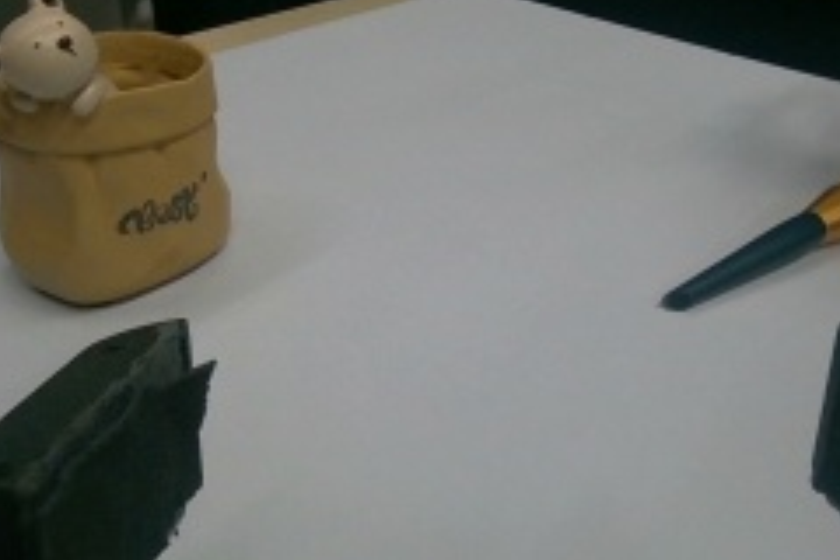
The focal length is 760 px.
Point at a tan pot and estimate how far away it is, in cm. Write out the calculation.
Location: (113, 194)
Edges: (1, 183), (216, 151)
Apparent size = sqrt((216 - 1)^2 + (183 - 151)^2) = 217 px
Actual size: about 7.3 cm
Distance = focal length * actual size / apparent size = 760 * 7.3 / 217 = 25.6 cm
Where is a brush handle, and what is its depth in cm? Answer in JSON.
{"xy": [792, 236], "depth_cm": 32.7}
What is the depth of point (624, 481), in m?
0.230
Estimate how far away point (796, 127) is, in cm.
47.5
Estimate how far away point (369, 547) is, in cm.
20.5
